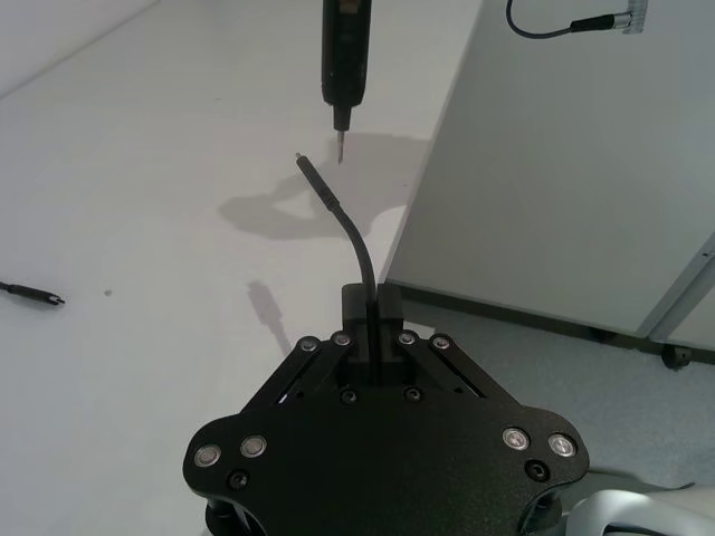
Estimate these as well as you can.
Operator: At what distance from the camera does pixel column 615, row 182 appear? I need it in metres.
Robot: Approx. 0.905m
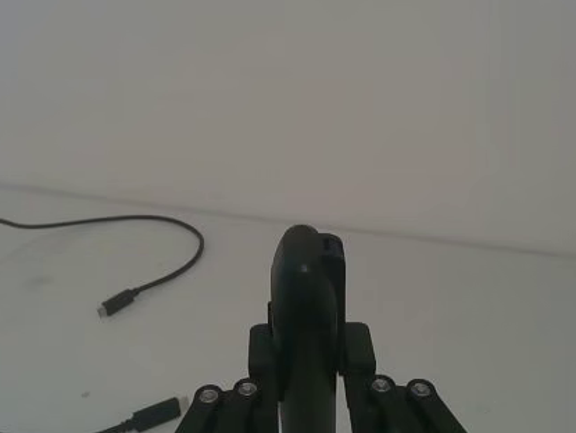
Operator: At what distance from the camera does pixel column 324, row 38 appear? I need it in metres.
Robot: Approx. 0.581m
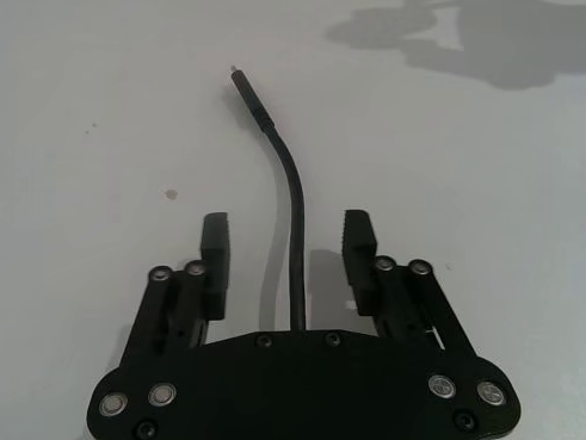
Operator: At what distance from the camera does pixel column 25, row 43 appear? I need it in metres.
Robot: Approx. 0.288m
